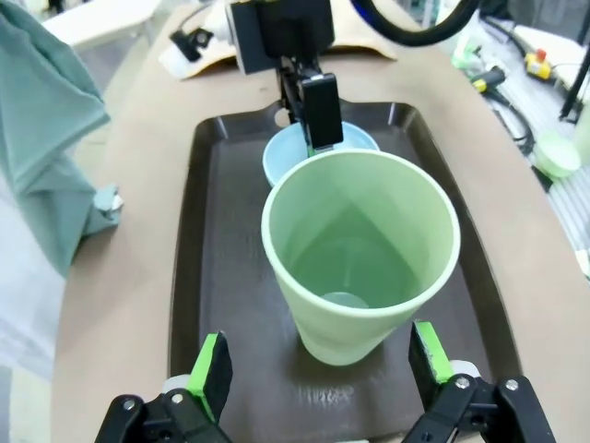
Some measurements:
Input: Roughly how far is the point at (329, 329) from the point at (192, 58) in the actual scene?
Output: I get 9 inches.
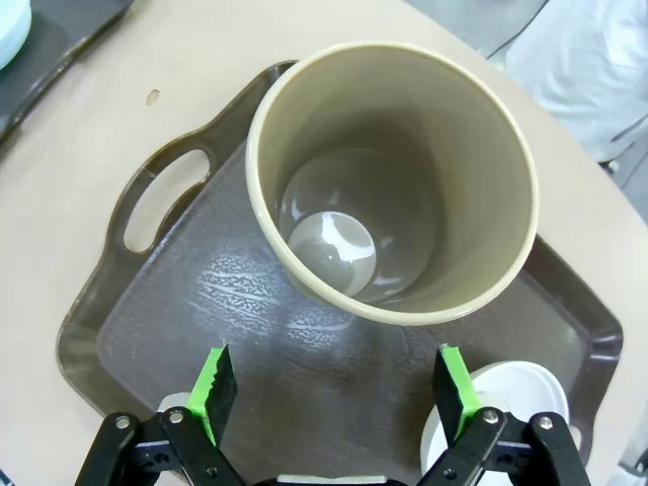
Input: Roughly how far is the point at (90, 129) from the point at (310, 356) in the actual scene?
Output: I get 10 inches.
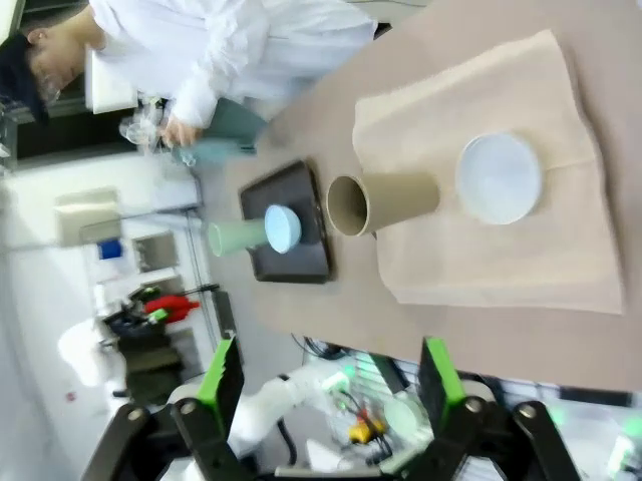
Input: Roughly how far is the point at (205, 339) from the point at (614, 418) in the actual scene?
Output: I get 177 inches.
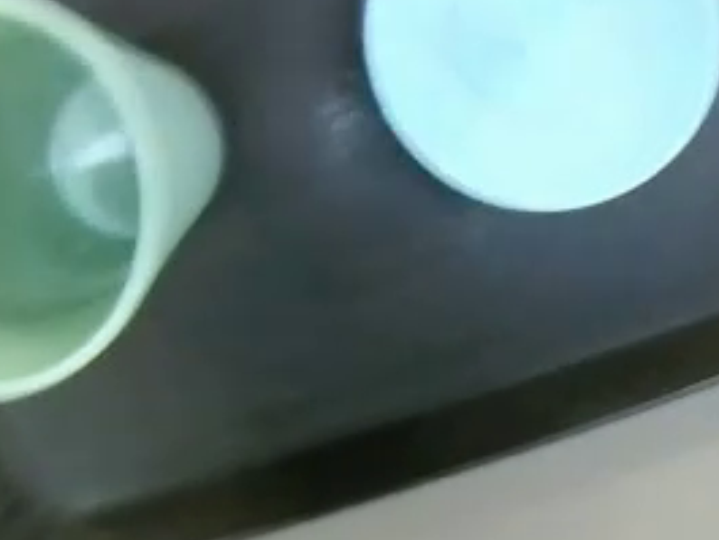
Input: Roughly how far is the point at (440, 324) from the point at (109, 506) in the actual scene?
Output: I get 6 inches.
